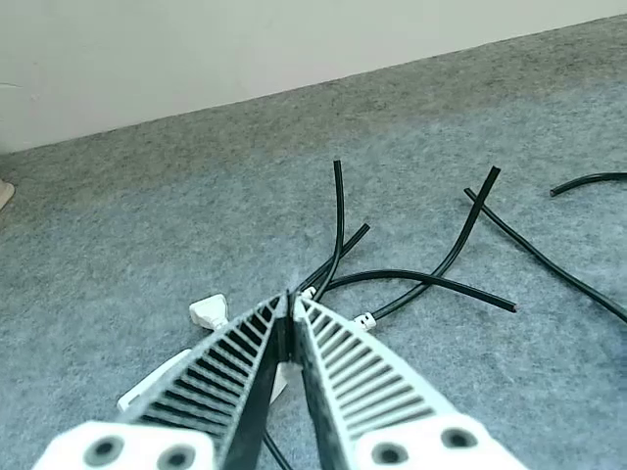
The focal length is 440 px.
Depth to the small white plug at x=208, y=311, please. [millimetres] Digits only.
282

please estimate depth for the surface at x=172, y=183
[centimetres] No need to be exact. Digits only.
40

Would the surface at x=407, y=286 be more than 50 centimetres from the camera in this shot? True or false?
False.

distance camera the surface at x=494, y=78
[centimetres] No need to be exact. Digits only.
39

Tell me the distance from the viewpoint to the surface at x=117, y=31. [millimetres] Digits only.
429

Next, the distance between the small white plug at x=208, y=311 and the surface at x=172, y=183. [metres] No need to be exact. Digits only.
0.17

